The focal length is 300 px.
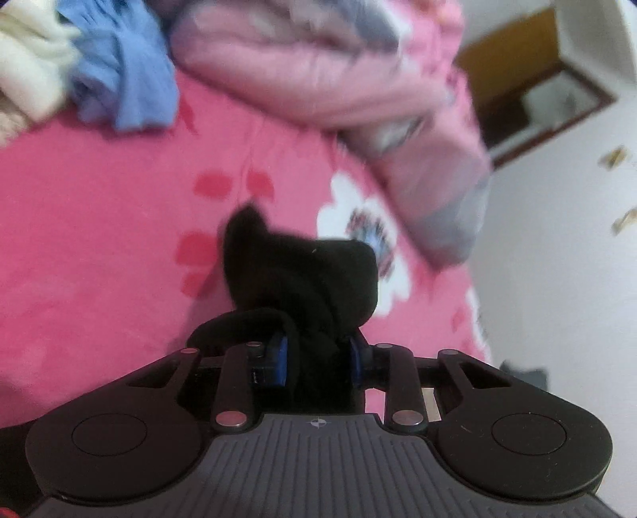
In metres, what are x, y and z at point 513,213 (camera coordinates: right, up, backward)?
(1.204, 0.305, -1.550)

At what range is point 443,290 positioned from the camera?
683 mm

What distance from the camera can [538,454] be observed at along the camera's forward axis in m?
0.04

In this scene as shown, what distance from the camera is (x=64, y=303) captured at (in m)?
0.16

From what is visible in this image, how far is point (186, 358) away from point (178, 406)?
26mm

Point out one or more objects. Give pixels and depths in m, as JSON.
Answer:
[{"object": "pink bed", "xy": [100, 239], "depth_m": 0.197}]

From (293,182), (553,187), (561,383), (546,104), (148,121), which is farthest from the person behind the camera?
(546,104)

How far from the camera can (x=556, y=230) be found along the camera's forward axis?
1295 millimetres

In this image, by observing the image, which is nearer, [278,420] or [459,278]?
[278,420]

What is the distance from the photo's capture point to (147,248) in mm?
230

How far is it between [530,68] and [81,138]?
2913mm

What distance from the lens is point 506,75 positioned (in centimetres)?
174.1

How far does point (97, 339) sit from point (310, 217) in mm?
315

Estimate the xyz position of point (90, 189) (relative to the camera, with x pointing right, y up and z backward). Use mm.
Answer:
(-204, 66, -201)

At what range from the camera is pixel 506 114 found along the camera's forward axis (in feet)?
6.88

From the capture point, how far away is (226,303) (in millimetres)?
272

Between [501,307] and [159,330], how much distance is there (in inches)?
65.12

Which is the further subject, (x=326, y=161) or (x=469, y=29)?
(x=469, y=29)
